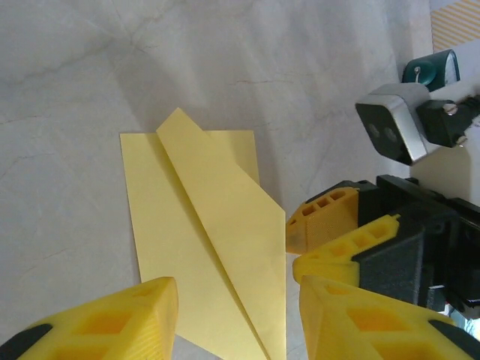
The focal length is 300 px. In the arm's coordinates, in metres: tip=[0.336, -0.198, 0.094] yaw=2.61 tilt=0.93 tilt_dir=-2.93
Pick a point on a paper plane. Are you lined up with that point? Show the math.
Paper plane: pixel (202, 247)
Going straight down, the gripper lands at: (132, 265)
Offset right in the picture ≈ 0.044 m
Offset up in the picture ≈ 0.006 m
Picture right, in the arm's axes = (cos(yaw), sin(yaw)) = (cos(2.61), sin(2.61)) = (-0.862, 0.507)
Picture up, in the arm's axes = (-sin(yaw), cos(yaw)) = (-0.507, -0.862)
Move = offset right · picture right + offset up · picture up = 0.044 · (-0.862, 0.507) + 0.006 · (-0.507, -0.862) = (-0.041, 0.017) m
Goal = tip + move = (0.336, -0.198) + (-0.041, 0.017) = (0.295, -0.181) m
Length of the move = √((-0.041)² + 0.017²) = 0.044 m
Lined up (within 0.02 m)? 0.044 ≥ 0.02, so no
